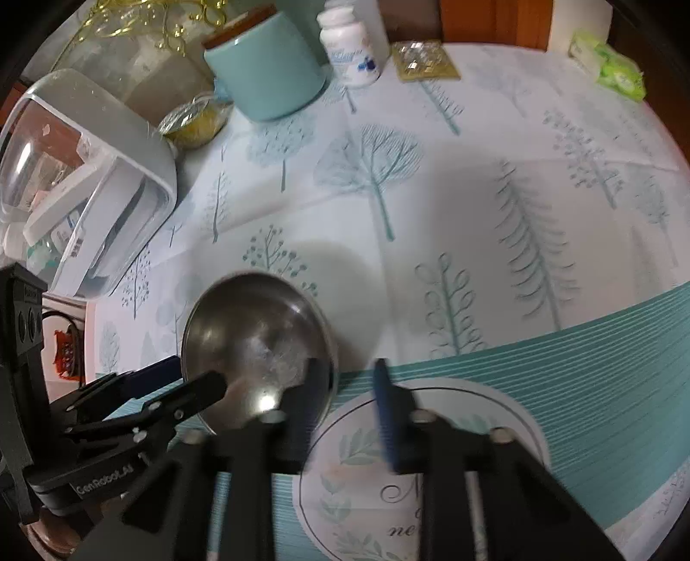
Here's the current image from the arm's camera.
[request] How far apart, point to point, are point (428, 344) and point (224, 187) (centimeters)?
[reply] Around 25.4 centimeters, point to point.
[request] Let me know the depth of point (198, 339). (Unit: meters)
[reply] Around 0.156 meters.
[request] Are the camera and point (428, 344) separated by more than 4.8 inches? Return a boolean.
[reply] true
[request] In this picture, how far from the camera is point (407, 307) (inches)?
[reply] Looks like 6.9 inches.
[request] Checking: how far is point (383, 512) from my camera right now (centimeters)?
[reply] Around 14.7 centimeters.
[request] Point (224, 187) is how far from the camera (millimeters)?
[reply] About 248 millimeters from the camera.
